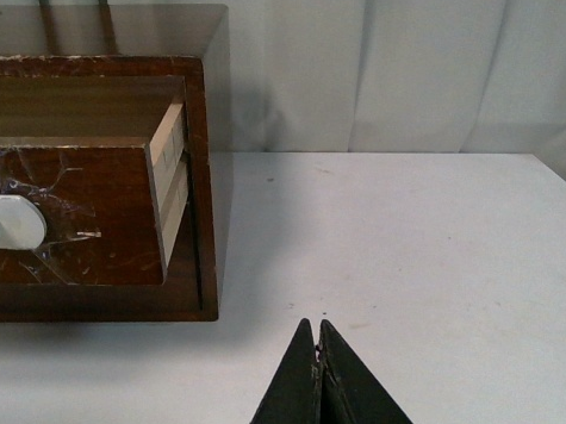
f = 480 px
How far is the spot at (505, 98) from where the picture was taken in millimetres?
About 643 mm.
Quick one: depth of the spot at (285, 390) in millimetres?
Maybe 76 mm.
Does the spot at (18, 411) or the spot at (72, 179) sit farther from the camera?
Farther: the spot at (18, 411)
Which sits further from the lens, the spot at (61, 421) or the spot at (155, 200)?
The spot at (61, 421) lies farther out.
